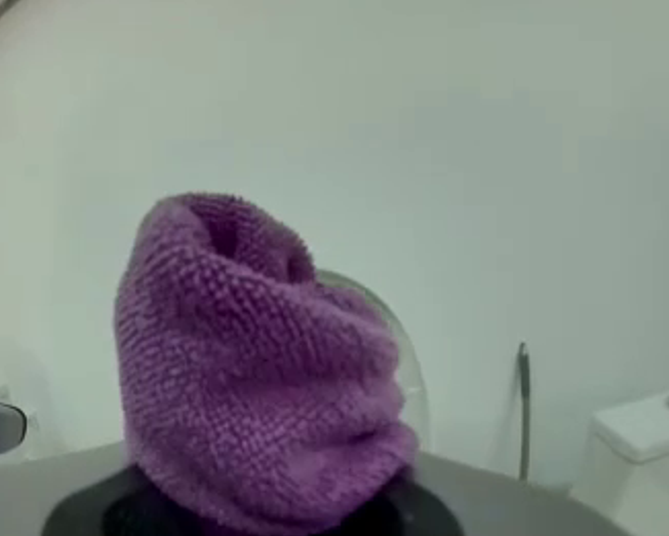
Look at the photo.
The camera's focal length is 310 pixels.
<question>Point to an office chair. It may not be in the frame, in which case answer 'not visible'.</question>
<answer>not visible</answer>
